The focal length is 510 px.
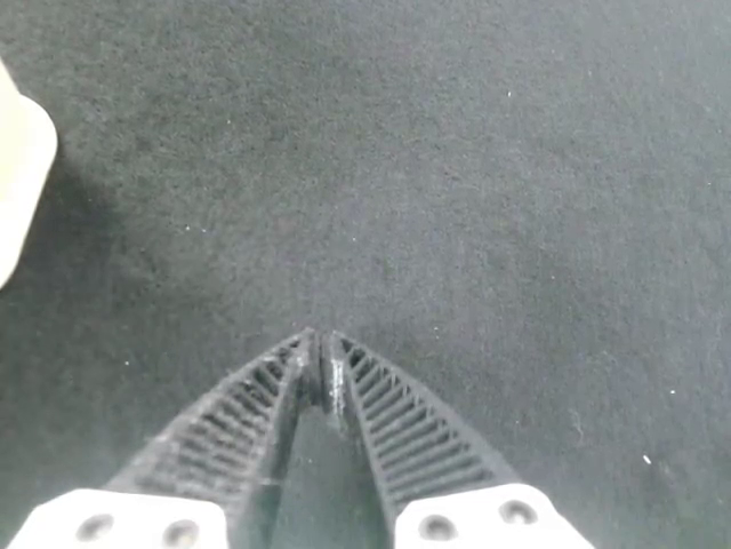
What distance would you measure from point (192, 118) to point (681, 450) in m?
0.233

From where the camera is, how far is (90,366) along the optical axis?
157 mm

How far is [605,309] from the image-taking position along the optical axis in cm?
22.2

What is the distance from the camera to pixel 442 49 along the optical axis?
241mm

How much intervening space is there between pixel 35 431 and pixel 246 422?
3.50 inches

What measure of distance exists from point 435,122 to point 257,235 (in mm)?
95

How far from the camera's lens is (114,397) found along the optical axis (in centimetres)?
15.6

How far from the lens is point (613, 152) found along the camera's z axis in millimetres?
252

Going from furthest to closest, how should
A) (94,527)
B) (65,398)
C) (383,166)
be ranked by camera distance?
(383,166) → (65,398) → (94,527)

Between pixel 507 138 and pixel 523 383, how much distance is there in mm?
110

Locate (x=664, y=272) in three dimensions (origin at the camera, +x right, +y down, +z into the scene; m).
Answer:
(0.131, -0.001, 0.237)

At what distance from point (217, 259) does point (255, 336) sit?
0.099 feet

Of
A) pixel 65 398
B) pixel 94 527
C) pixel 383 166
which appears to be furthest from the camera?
pixel 383 166

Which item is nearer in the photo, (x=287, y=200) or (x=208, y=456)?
(x=208, y=456)

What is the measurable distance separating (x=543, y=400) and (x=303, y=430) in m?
0.094

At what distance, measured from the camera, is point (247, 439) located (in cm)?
9.5

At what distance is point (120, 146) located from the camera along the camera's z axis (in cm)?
18.2

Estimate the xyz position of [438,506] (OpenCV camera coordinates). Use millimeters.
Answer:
(9, 35, 78)

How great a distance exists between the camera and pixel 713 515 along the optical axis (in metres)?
0.205

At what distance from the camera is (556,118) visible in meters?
0.248

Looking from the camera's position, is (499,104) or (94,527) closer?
(94,527)

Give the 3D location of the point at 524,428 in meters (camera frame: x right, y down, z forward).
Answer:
(0.055, 0.057, 0.193)

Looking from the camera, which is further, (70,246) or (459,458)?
(70,246)
